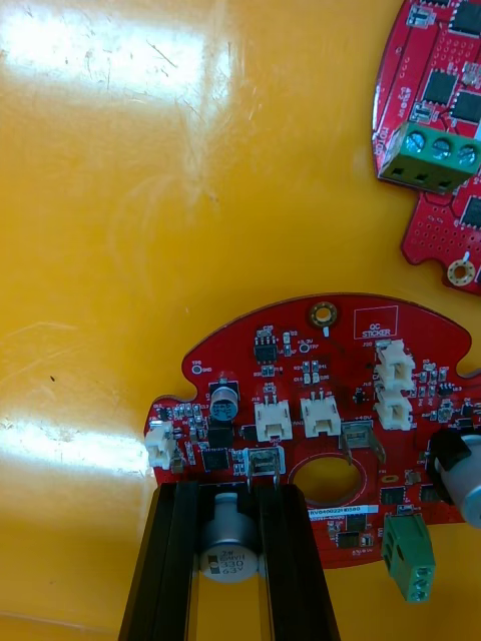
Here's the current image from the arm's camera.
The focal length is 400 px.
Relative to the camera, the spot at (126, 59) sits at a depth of three inches.
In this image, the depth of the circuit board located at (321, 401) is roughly four inches.
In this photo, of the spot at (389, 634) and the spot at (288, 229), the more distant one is the spot at (389, 634).
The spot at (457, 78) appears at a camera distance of three inches.
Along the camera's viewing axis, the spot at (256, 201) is four inches out.
